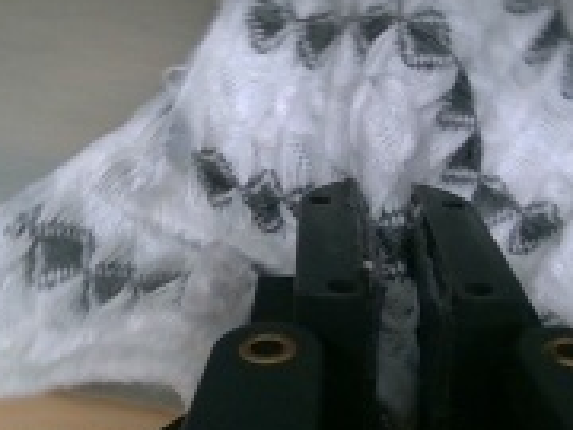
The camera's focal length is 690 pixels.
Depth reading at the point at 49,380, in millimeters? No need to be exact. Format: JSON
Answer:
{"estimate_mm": 92}
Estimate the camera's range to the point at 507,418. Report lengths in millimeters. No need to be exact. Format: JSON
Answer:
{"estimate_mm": 74}
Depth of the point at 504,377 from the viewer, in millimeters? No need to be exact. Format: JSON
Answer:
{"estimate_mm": 73}
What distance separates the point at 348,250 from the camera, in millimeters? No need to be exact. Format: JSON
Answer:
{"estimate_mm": 83}
